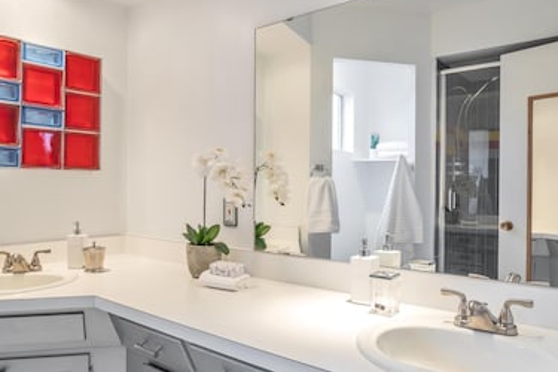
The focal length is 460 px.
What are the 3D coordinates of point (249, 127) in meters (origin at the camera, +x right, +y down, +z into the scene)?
(-0.14, -0.26, 2.11)

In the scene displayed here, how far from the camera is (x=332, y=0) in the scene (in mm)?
1844

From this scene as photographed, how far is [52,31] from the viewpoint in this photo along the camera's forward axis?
7.83 feet

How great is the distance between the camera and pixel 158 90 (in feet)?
8.32

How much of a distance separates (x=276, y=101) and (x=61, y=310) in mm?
1184

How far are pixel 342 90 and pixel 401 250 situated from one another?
639 mm

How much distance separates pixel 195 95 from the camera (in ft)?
7.71

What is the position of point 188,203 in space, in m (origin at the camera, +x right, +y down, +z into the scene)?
(-0.46, 0.09, 2.35)

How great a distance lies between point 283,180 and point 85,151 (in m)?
1.20

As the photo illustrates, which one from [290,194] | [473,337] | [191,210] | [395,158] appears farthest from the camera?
[191,210]

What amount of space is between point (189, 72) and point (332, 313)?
1.48 m

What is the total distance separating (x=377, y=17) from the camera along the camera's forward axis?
1.71 meters

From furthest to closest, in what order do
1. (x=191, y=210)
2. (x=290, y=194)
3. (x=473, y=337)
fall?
(x=191, y=210), (x=290, y=194), (x=473, y=337)

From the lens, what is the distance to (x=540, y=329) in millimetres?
1309

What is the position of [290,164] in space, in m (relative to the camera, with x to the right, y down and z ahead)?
(0.05, -0.09, 1.95)

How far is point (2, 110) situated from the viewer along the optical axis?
85.1 inches

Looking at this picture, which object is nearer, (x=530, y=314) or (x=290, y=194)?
(x=530, y=314)

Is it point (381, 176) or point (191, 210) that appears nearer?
point (381, 176)

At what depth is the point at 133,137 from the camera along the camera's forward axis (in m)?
2.67

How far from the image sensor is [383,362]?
102 cm

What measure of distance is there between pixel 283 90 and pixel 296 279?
0.80 m

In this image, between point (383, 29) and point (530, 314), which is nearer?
point (530, 314)

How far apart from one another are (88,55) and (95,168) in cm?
61
